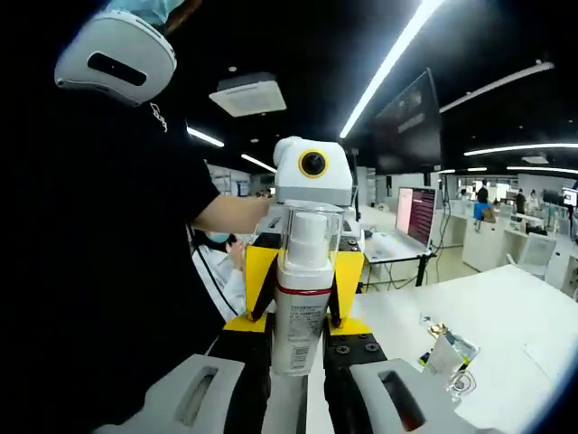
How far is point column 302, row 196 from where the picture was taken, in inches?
7.3 inches
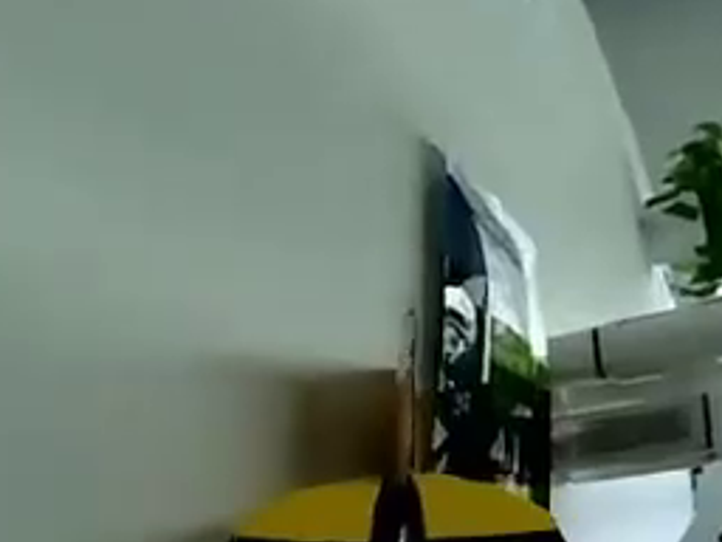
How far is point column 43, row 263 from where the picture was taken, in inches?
4.2 inches
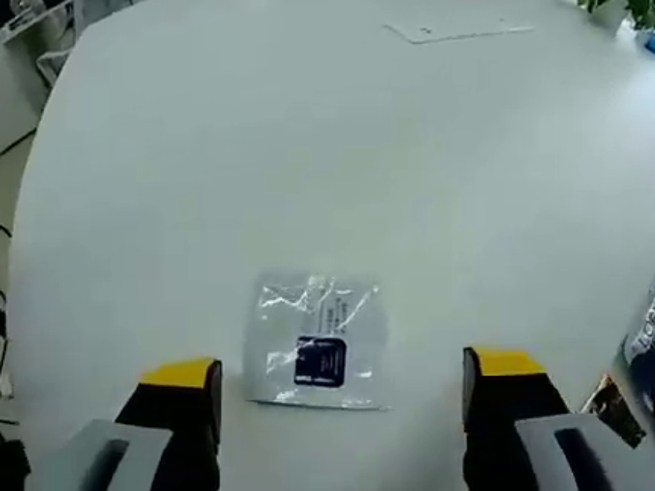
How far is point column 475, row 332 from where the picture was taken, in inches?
5.7 inches
